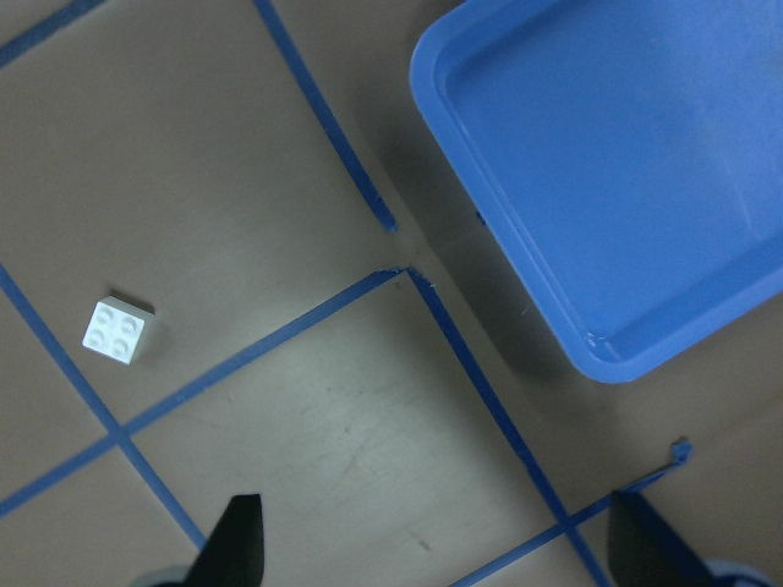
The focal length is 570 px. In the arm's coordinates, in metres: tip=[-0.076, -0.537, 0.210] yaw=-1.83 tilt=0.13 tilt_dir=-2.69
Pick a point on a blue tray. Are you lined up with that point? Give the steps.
Blue tray: at (607, 131)
Going straight down, the gripper lands at: (384, 315)
Gap right in the image ≈ 0.141 m
Gap up in the image ≈ 0.117 m
Image right, in the arm's axes = (cos(yaw), sin(yaw)) = (cos(-1.83), sin(-1.83)) = (-0.256, -0.967)
Image up, in the arm's axes = (-sin(yaw), cos(yaw)) = (0.967, -0.256)
Move = gap right × image right + gap up × image up = 0.141 × (-0.256, -0.967) + 0.117 × (0.967, -0.256) = (0.077, -0.166) m
New position = tip + move = (-0.076, -0.537) + (0.077, -0.166) = (0.001, -0.703) m
Distance to move = √(0.077² + (-0.166)²) = 0.183 m
Lined up (within 0.02 m)? 0.183 ≥ 0.02, so no
